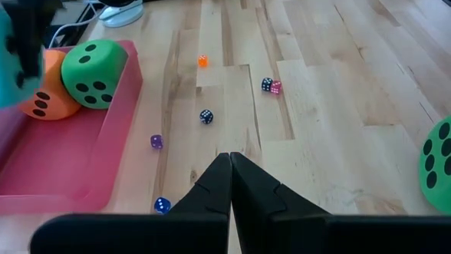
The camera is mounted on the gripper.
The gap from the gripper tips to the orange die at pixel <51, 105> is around 34.8 centimeters.
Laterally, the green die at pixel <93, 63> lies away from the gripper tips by 16.6 centimeters to the left.
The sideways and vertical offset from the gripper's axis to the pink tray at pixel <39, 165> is 24.3 centimeters to the left and 12.1 centimeters down.
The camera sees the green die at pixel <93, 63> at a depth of 33.8 centimeters.
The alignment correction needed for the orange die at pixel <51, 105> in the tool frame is 24.0 centimeters to the left and 5.0 centimeters down.
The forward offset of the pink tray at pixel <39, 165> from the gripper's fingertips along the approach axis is 20.0 centimeters.
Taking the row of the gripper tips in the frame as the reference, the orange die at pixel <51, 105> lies above it.
